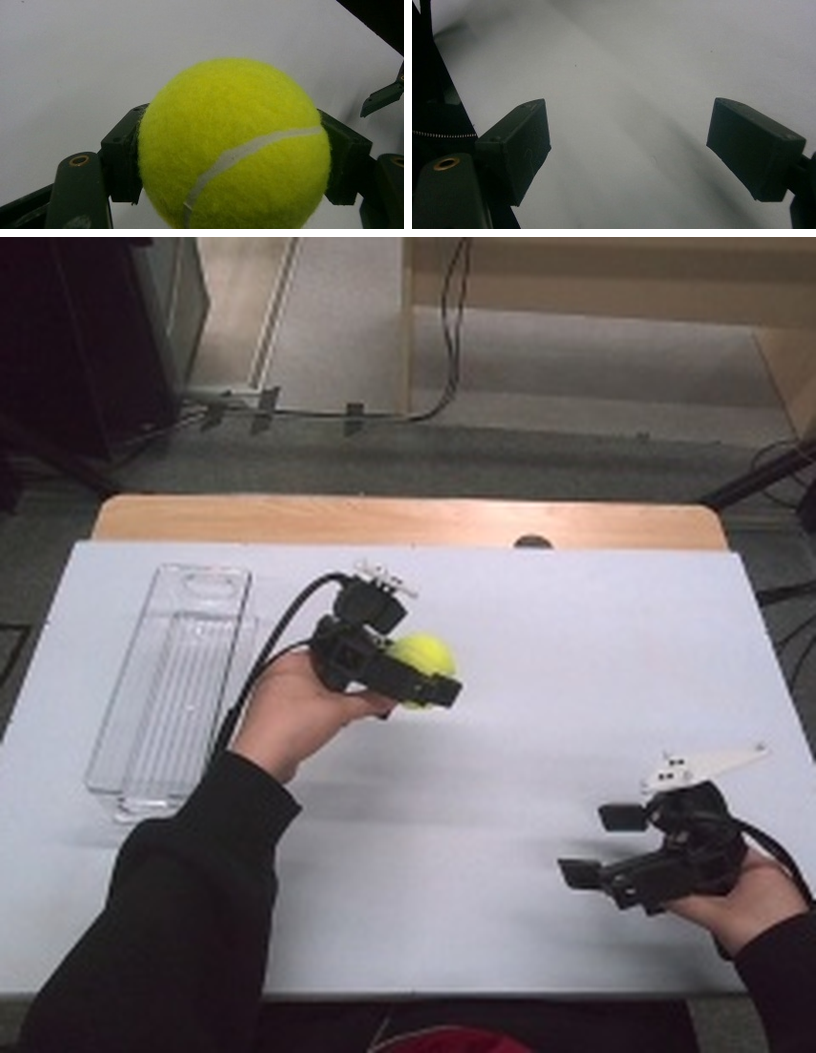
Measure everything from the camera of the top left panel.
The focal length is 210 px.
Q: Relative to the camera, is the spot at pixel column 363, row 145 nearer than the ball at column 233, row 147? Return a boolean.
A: false
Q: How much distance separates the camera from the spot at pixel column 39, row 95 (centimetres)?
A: 16.2 cm
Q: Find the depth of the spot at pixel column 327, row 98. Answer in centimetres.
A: 25.9 cm
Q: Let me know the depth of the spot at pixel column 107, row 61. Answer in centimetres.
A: 18.8 cm
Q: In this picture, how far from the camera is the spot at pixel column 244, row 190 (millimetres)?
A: 45 mm
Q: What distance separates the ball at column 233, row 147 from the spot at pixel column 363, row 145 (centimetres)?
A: 5.1 cm
